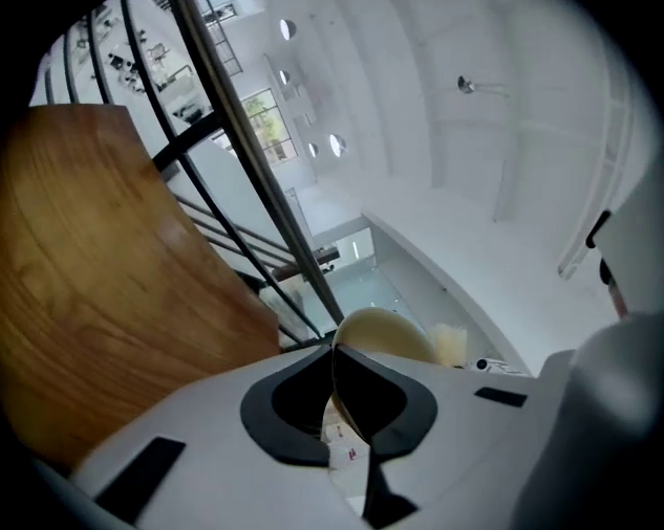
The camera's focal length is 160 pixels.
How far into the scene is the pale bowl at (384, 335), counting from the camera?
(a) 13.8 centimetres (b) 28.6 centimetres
a
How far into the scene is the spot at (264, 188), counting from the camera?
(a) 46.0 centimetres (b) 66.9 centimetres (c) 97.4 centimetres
a
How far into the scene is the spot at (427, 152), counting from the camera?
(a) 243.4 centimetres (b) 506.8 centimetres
a
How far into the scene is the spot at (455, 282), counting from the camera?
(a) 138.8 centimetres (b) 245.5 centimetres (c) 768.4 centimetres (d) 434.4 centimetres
a
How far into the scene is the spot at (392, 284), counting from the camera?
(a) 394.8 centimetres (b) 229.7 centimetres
a
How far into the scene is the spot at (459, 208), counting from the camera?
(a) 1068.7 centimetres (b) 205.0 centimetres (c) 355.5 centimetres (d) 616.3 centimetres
b
